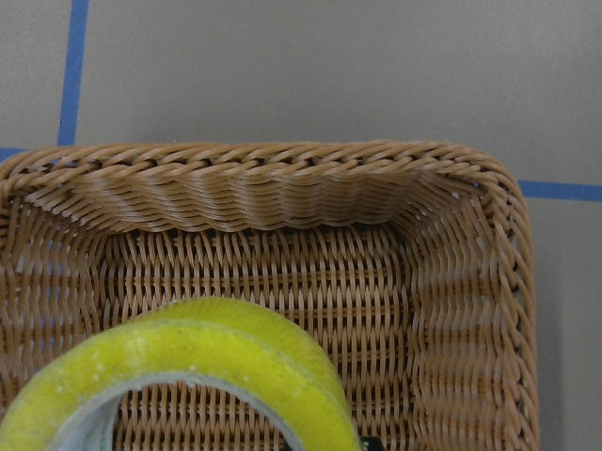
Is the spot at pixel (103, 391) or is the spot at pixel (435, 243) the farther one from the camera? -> spot at pixel (435, 243)
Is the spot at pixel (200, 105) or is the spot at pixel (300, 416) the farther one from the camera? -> spot at pixel (200, 105)
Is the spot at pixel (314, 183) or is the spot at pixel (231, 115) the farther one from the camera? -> spot at pixel (231, 115)
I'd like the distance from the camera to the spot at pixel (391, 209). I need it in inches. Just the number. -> 9.2
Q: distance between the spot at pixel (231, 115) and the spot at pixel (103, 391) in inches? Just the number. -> 7.3
